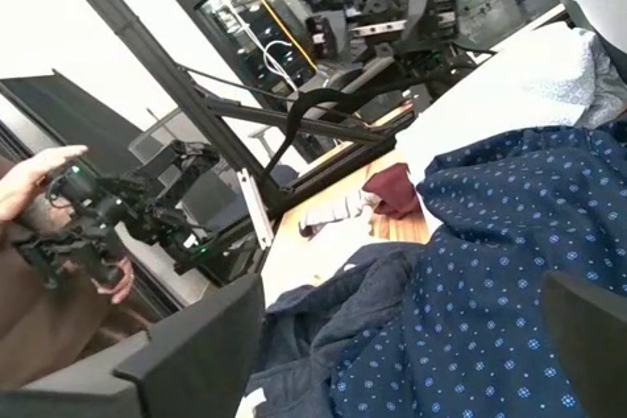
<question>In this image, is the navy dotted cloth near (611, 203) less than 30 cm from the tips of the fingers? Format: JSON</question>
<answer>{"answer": true}</answer>
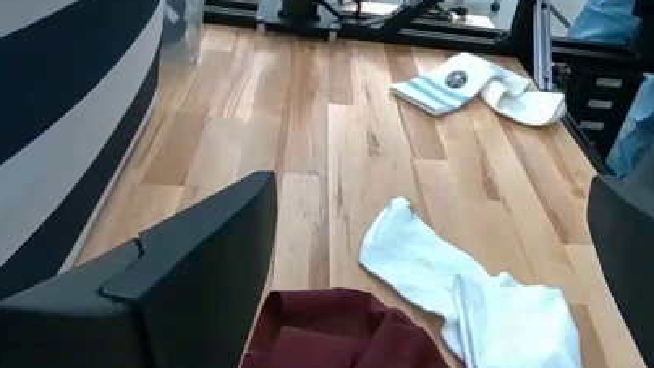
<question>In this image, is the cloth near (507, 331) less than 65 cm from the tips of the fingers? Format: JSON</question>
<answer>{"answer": true}</answer>
